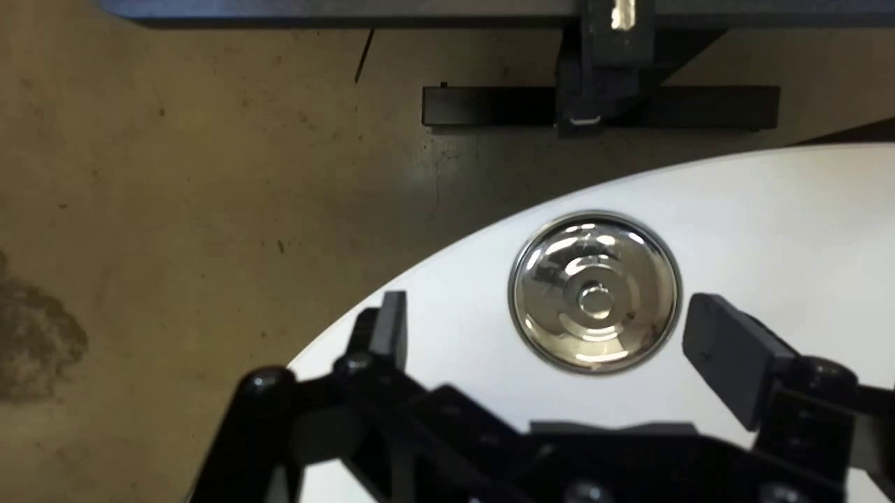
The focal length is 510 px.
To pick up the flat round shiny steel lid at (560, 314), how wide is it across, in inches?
3.5 in.

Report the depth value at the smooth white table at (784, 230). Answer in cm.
26.8 cm.

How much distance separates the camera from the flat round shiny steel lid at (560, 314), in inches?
11.2 in.

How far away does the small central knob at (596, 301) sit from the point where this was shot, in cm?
27.9 cm.

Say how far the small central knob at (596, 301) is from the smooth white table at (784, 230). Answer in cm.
10.3 cm.

